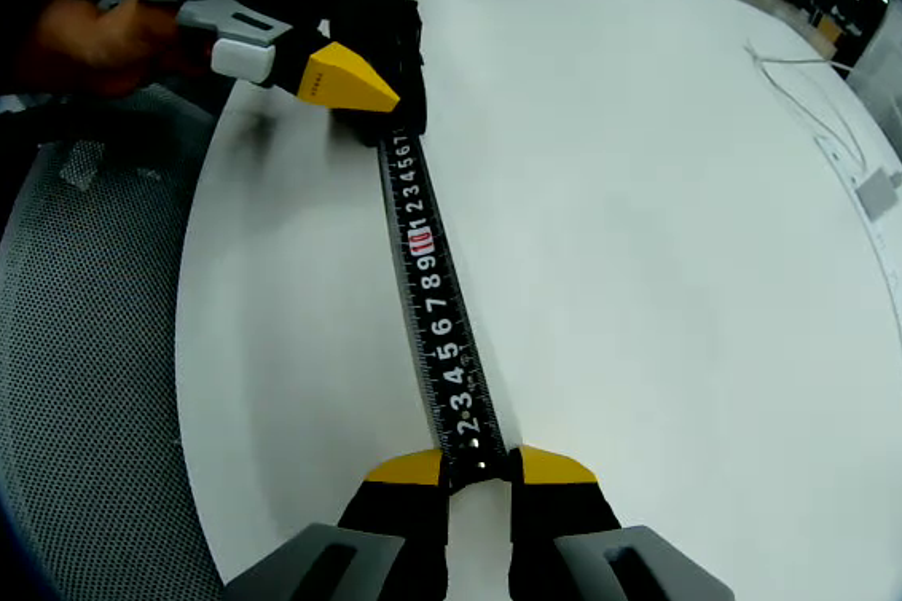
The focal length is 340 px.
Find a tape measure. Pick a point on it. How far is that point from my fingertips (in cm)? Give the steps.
Where the fingertips would meet: at (492, 435), depth ~ 12.5 cm
Tape measure: at (451, 378), depth ~ 11.6 cm
Ahead = object depth - fingertip depth = 11.6 - 12.5 = -0.9 cm
Right of the fingertips ~ -1.5 cm
Down from the fingertips ~ -2.7 cm
Total distance = sqrt(ahead**2 + right**2 + down**2) = sqrt((-0.9)**2 + (-1.5)**2 + (-2.7)**2) = 3.2 cm
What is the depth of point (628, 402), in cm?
12.8
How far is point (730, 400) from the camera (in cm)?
12.5
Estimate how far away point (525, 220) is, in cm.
15.9
